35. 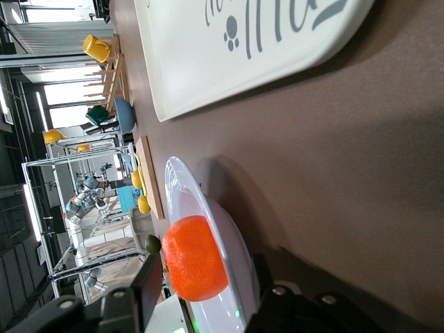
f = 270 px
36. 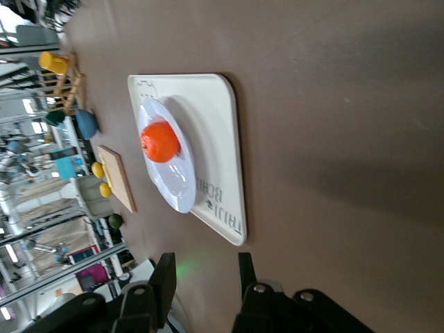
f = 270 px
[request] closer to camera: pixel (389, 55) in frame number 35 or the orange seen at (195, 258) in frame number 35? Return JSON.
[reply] {"result": "pixel (389, 55) in frame number 35"}
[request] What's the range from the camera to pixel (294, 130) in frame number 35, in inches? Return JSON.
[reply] {"result_in": 5.0}
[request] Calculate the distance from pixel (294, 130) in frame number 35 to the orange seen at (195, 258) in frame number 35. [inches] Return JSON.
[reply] {"result_in": 5.1}
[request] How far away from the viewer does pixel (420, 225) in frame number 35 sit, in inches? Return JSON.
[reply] {"result_in": 3.1}
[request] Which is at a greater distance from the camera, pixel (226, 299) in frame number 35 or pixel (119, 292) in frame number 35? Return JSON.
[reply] {"result": "pixel (226, 299) in frame number 35"}
